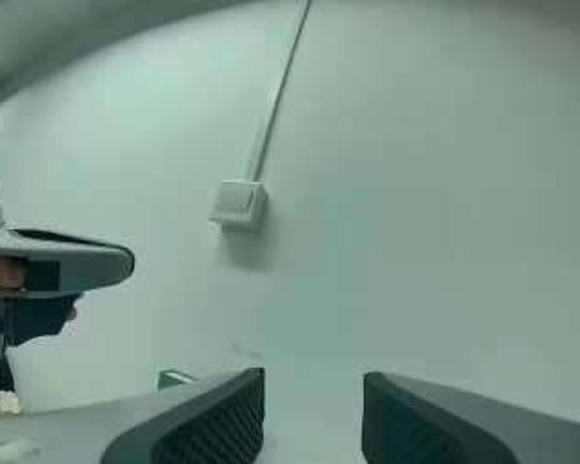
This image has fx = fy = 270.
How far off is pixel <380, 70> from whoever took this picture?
Estimated at 0.576 m.
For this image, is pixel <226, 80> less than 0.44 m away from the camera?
No
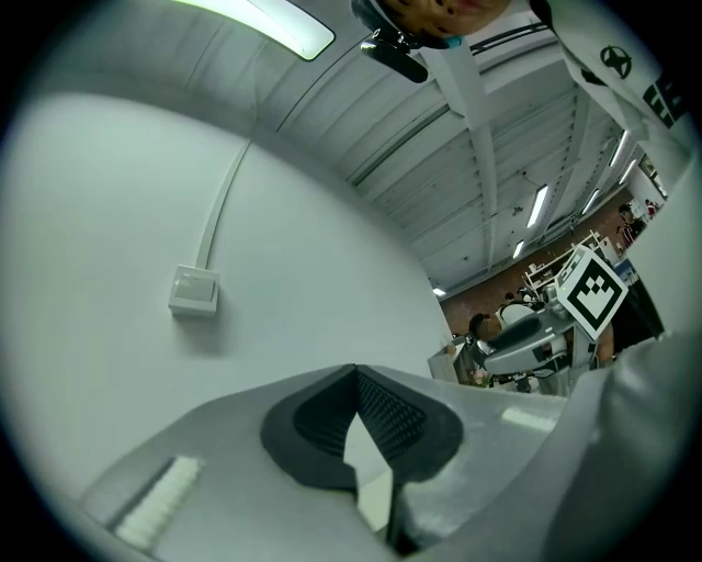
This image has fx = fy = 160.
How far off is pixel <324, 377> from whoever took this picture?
Estimated at 0.084 m.
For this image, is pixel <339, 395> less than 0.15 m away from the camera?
Yes
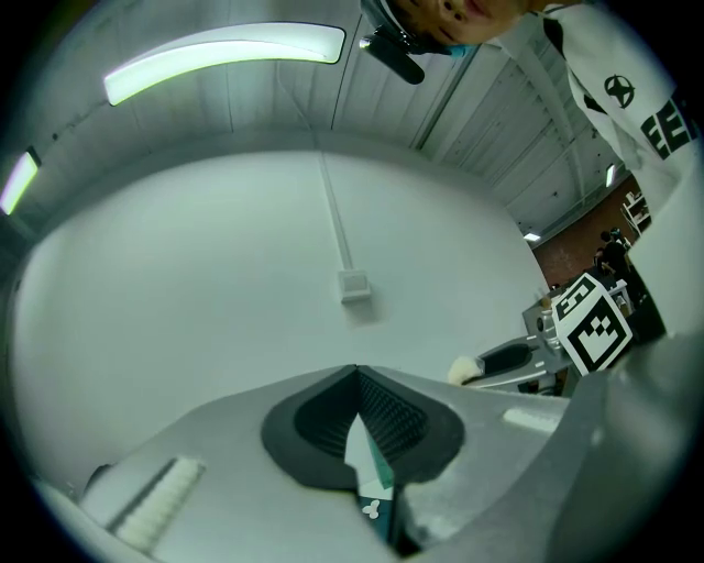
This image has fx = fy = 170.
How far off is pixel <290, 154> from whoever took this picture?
Estimated at 0.708 m.
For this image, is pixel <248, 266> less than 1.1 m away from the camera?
Yes
